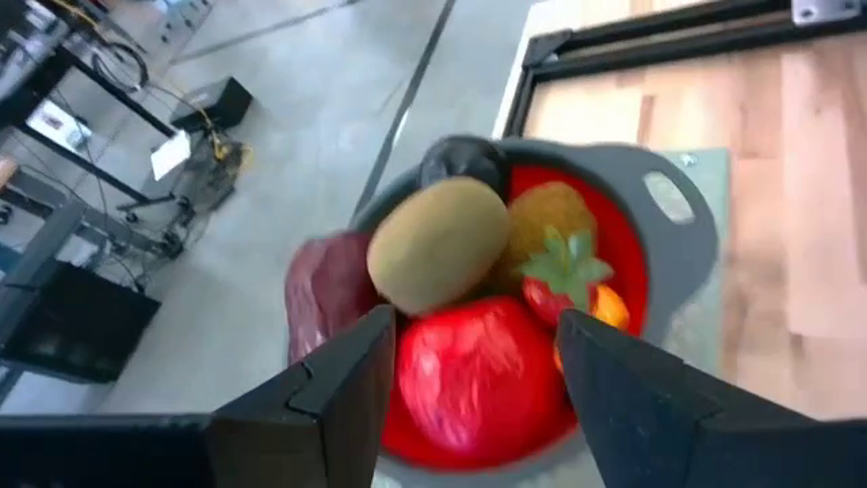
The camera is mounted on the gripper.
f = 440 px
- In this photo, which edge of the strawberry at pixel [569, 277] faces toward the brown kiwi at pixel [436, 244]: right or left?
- left
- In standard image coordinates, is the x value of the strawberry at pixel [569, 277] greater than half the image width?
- yes
